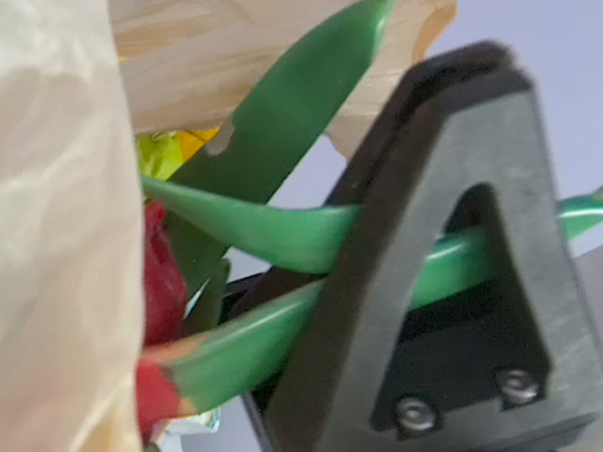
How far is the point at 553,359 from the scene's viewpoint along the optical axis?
14.2 centimetres

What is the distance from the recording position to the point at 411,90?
0.116 meters

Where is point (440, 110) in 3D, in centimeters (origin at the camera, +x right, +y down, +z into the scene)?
(1.9, -1.6, 11.2)

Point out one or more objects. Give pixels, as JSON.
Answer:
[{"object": "red dragon fruit", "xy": [163, 290]}]

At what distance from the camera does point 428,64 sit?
11.7 centimetres

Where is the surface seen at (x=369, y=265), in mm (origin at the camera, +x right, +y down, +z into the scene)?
(10, 7, 121)

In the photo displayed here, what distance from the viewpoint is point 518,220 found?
0.127 m

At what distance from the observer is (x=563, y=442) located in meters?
0.158

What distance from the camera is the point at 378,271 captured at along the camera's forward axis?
0.394ft

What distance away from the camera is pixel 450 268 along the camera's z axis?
14.0 centimetres

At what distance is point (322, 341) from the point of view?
12.9cm
